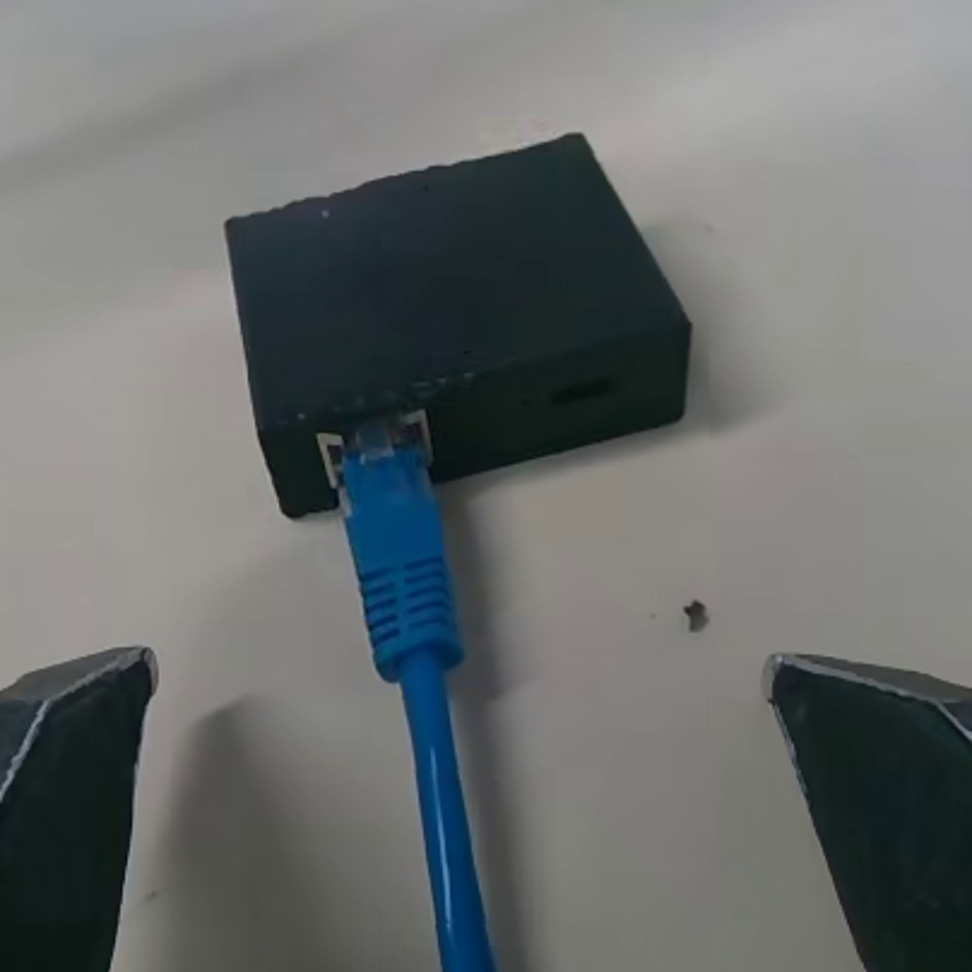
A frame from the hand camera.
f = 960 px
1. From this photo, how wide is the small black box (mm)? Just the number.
55
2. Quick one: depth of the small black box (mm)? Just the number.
125
